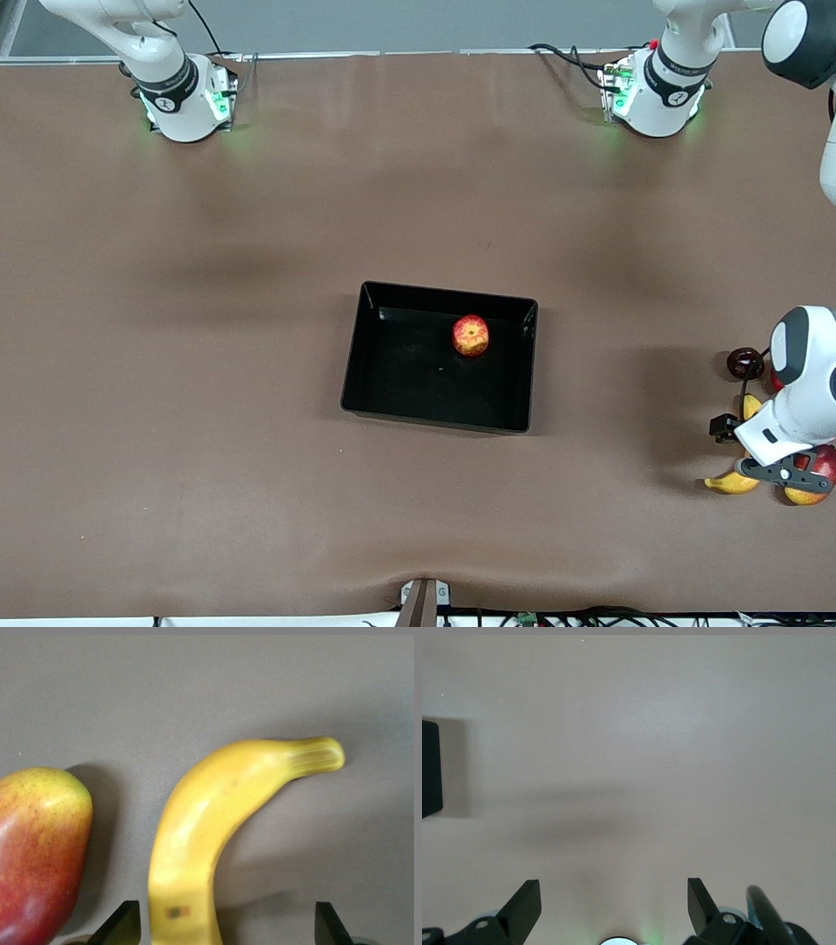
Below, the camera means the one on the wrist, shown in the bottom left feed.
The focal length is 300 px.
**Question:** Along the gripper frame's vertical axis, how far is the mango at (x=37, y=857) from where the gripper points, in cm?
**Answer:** 3.9 up

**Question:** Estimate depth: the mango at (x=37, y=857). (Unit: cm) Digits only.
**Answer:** 14.3

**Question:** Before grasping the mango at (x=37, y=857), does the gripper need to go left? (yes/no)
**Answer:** Yes

